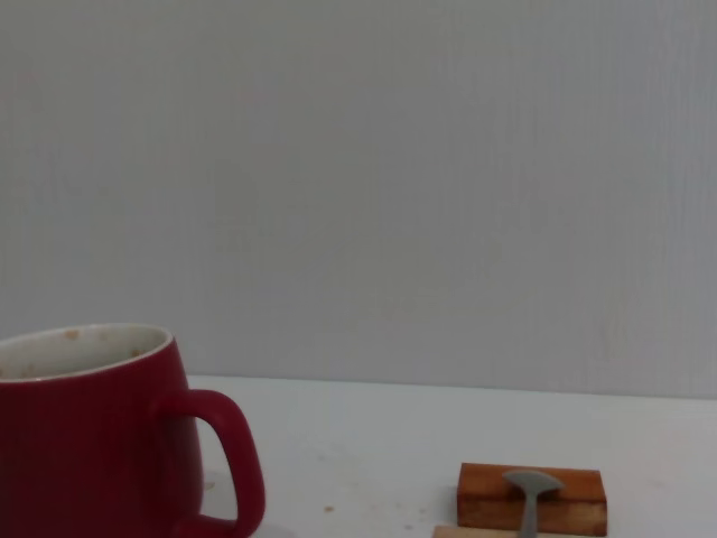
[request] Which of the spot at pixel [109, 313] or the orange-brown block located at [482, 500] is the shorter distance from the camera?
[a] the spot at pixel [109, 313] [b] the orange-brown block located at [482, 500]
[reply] b
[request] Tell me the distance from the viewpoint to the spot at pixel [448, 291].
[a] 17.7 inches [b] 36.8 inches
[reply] a
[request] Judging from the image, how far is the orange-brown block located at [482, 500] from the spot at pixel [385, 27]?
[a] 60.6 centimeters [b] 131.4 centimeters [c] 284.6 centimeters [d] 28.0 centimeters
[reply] d
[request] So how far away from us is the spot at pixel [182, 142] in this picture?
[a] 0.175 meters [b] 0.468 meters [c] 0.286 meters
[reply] b
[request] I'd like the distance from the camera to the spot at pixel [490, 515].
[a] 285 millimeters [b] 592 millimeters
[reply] a
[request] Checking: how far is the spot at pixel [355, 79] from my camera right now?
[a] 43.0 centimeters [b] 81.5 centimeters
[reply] a
